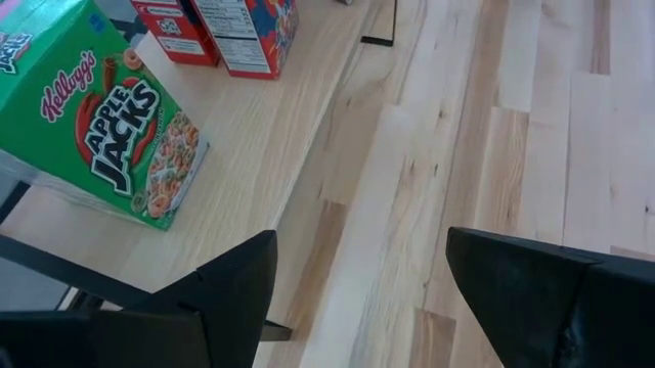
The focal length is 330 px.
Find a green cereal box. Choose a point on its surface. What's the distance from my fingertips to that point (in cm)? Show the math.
Where the fingertips would meet: pixel (361, 244), depth ≈ 11.0 cm
Green cereal box: pixel (96, 129), depth ≈ 15.5 cm
Ahead = object depth − fingertip depth = 15.5 − 11.0 = 4.5 cm
Right of the fingertips ≈ -12.1 cm
Down from the fingertips ≈ -4.6 cm
Straight-line distance = √(ahead² + right² + down²) = √(4.5² + (-12.1)² + (-4.6)²) = 13.7 cm
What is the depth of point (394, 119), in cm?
41.7
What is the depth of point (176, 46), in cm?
26.4
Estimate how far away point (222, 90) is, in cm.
26.8
